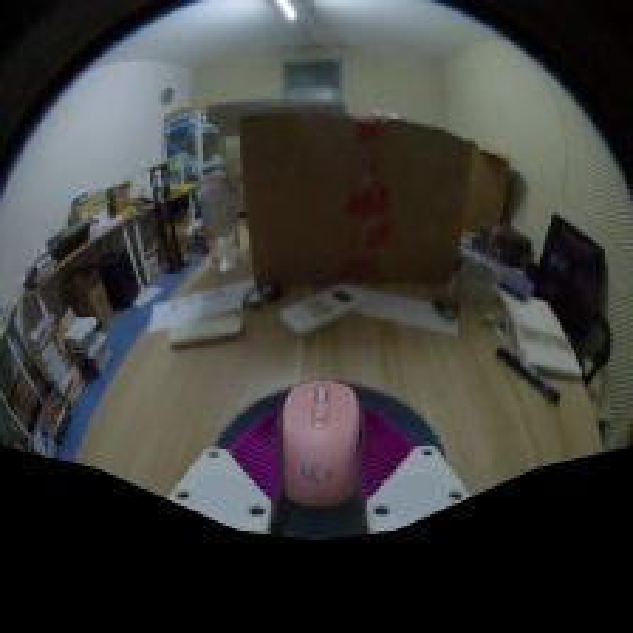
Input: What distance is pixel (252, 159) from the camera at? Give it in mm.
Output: About 316 mm.
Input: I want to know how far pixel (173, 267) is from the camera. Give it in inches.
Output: About 87.2 in.
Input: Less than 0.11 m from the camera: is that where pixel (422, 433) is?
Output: No.
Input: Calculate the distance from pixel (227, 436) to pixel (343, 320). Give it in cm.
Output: About 23.5 cm.
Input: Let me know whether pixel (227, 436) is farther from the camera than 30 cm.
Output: No.
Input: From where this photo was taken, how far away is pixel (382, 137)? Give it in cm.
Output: About 30.2 cm.
